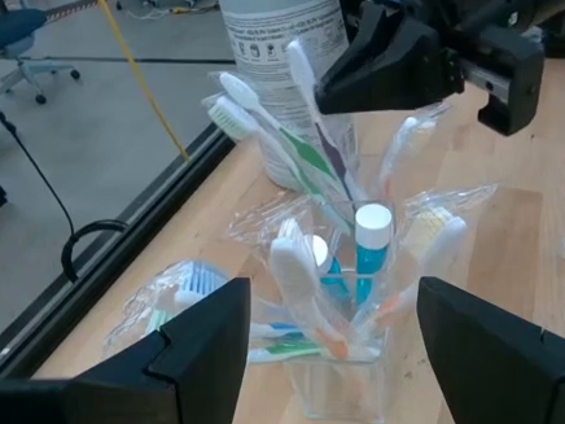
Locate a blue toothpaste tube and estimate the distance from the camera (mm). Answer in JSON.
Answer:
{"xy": [368, 252], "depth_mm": 264}

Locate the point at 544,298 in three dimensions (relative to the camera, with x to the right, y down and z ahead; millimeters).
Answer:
(191, 63, 297)

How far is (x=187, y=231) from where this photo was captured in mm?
432

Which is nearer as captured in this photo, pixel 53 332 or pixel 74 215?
pixel 53 332

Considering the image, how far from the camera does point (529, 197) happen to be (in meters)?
0.371

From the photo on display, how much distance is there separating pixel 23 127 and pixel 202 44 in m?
1.433

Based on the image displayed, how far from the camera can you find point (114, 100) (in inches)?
113.44

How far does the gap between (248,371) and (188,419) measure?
0.834ft

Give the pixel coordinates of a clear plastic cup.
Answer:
(341,371)

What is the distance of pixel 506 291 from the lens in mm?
308

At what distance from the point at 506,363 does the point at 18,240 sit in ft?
7.296

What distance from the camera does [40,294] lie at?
162.9cm

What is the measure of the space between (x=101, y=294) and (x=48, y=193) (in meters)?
2.064

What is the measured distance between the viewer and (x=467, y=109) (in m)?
0.492

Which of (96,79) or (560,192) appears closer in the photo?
(560,192)

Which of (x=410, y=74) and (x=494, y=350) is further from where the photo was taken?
(x=410, y=74)

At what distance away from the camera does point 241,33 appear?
342mm

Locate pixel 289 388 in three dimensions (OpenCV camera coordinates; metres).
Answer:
(0.005, 0.122, 0.288)

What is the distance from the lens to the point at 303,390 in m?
0.277
